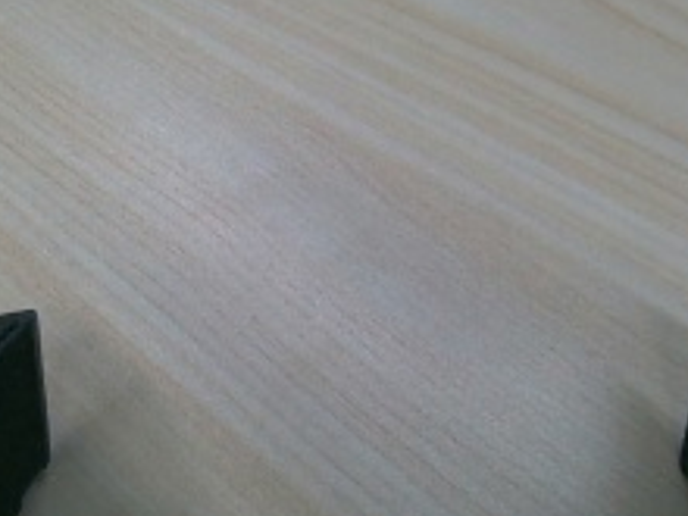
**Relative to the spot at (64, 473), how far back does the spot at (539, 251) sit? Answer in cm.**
In this image, the spot at (539, 251) is behind the spot at (64, 473) by roughly 2.3cm.

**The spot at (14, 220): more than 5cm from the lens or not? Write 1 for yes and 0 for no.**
1

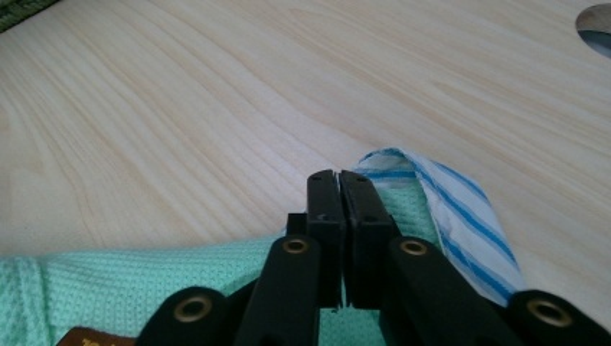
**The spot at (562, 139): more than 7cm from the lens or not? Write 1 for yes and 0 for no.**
1

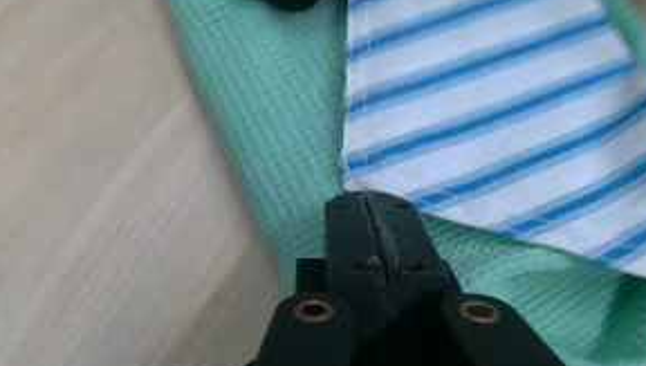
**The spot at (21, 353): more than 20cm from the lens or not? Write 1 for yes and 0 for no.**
0

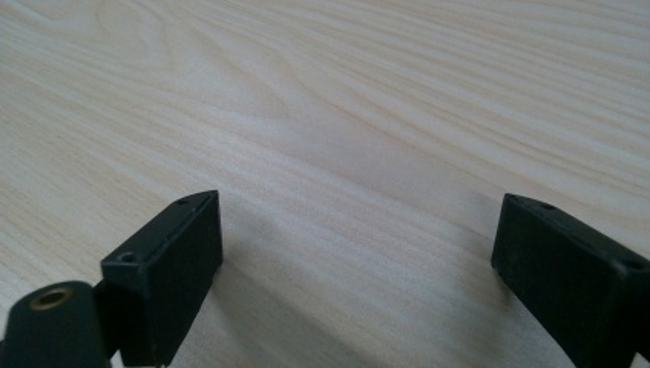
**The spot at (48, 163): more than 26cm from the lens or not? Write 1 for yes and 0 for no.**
0

